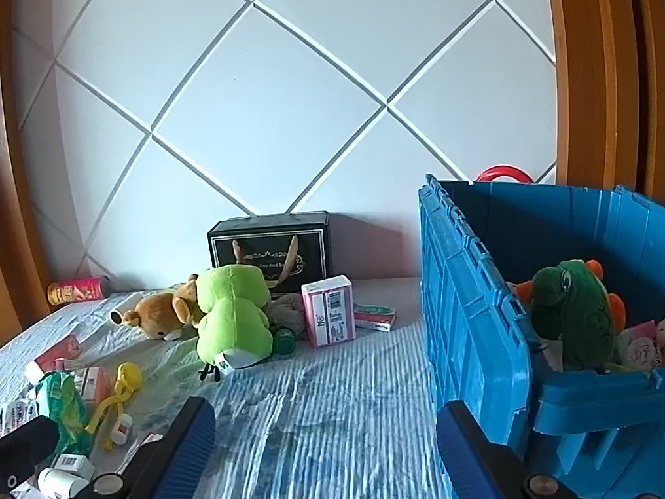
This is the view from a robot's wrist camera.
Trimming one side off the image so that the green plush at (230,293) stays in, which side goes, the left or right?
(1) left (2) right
2
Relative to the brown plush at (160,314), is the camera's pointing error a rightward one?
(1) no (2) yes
2
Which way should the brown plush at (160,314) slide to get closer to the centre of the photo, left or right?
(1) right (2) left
1
